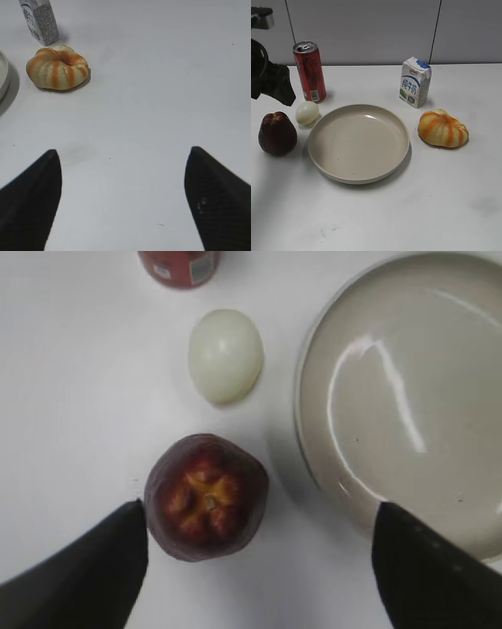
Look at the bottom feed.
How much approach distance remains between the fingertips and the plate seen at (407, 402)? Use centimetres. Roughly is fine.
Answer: 14 cm
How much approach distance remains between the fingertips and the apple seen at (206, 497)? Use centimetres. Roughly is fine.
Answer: 4 cm
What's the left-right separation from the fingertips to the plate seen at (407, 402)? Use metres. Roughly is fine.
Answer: 0.10 m to the right
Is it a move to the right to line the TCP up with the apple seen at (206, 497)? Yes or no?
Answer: no
